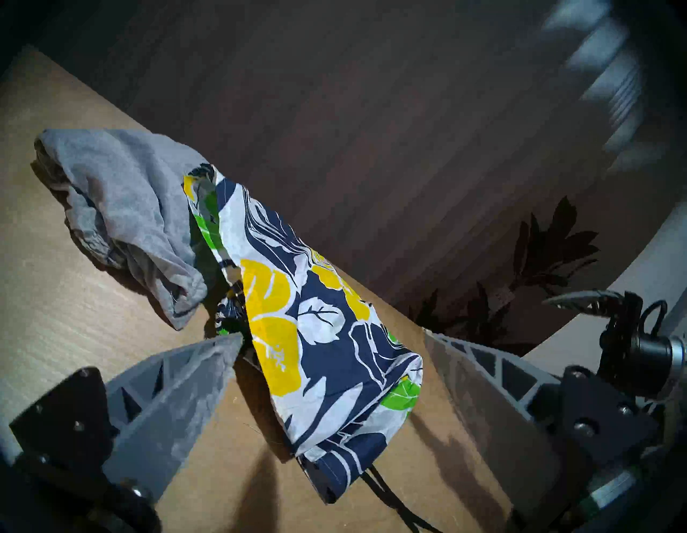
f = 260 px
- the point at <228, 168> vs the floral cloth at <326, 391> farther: the point at <228, 168>
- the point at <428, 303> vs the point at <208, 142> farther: the point at <428, 303>
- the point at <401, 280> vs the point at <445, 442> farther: the point at <401, 280>
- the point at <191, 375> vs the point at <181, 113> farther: the point at <181, 113>
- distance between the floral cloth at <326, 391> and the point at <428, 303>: 1224 mm
